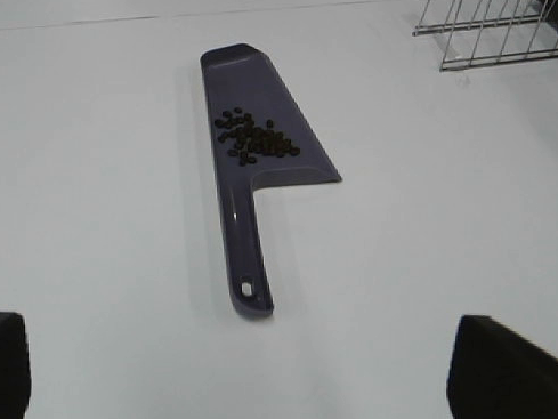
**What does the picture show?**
A dark plastic scoop holding small dark beans lies on a white table, with part of a metal wire rack at the top right and dark gripper fingers at the bottom corners.

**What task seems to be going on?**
The gripper seems to be about to pick up the scoop of beans.

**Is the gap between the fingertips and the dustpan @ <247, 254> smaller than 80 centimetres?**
Yes.

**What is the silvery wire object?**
Part of a metal wire rack or basket

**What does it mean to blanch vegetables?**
Boil them briefly, then cool them in ice water

